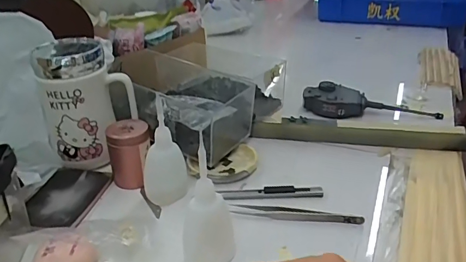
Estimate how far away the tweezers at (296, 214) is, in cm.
41.4
